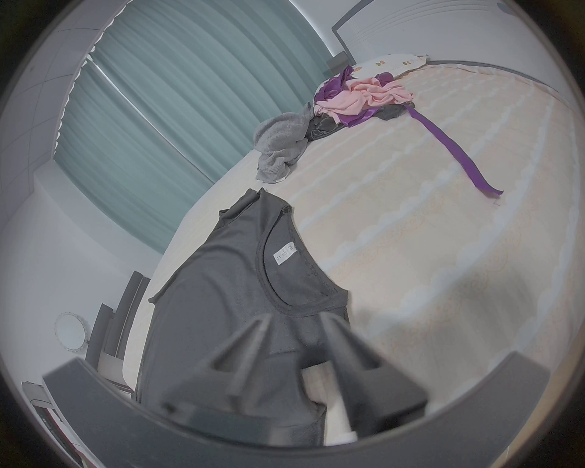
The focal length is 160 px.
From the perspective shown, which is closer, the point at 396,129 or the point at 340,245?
the point at 340,245

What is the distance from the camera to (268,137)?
0.361 m

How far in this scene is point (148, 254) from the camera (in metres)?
1.949

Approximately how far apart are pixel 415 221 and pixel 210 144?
172.2 centimetres

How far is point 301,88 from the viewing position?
1120 mm

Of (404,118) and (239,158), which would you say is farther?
(239,158)

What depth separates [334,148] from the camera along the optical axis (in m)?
0.311

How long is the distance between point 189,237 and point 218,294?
1.764 feet

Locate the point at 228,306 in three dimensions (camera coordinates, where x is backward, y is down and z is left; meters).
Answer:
(-0.207, 0.106, 0.092)

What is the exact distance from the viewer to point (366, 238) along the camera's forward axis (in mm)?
151

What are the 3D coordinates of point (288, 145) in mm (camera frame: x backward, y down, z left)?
(-377, -228, 10)

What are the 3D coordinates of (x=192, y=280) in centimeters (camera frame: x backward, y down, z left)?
(-33.9, 11.5, 24.5)

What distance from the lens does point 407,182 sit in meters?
0.154

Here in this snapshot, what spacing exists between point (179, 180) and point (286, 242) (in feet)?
6.105

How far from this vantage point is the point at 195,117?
111.0cm

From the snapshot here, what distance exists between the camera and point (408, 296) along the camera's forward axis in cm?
9.8

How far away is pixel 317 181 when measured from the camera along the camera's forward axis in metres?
0.268

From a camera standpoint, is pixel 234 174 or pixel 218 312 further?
pixel 234 174

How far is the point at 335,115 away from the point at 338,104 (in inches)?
1.30

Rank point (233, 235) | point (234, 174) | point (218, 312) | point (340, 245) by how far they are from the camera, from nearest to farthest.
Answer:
1. point (340, 245)
2. point (218, 312)
3. point (233, 235)
4. point (234, 174)

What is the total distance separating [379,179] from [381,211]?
5.6 centimetres

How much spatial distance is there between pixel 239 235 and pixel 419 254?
28.5 cm

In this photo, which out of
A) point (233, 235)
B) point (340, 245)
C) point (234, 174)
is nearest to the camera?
point (340, 245)
